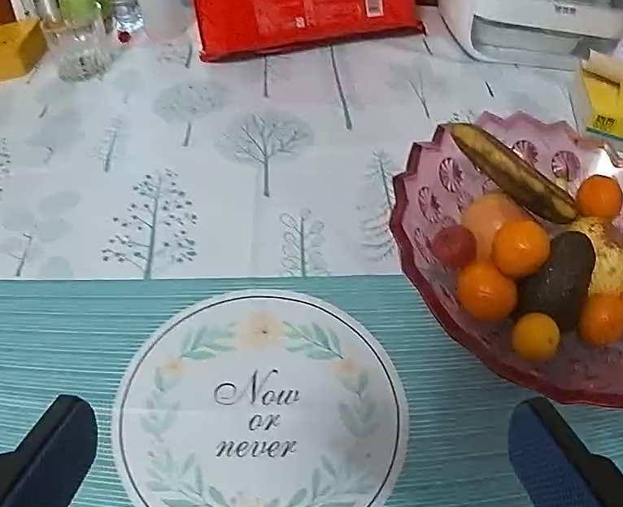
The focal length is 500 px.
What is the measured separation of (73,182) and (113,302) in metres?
0.158

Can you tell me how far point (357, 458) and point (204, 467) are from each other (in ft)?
0.329

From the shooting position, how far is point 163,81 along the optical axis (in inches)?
22.10

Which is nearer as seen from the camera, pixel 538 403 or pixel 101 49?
pixel 538 403

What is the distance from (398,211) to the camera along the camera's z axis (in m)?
0.341

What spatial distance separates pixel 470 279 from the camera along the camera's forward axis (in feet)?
1.086

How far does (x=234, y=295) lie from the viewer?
38.2cm

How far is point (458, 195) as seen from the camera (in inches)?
15.93

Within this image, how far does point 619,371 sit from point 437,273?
15.2 cm

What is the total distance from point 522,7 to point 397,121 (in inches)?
8.75

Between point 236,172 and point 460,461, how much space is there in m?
0.317

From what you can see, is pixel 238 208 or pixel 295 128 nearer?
pixel 238 208

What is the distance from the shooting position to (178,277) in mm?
390

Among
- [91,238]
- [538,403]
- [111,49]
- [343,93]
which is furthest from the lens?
[111,49]

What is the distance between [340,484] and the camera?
0.296m

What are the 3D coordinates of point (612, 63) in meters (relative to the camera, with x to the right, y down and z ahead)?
(0.342, -0.215, 0.462)

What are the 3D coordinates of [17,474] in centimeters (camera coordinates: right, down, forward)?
(-5.4, 4.1, 7.5)

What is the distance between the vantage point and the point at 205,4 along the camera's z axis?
526 millimetres

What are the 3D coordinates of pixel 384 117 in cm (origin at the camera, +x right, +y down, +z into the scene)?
(7.8, -14.4, 51.5)

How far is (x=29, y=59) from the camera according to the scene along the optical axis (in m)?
0.595

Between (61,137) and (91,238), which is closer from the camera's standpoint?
(91,238)

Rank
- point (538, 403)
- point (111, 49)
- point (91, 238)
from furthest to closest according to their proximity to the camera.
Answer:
point (111, 49) → point (91, 238) → point (538, 403)

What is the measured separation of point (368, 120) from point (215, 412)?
334 mm
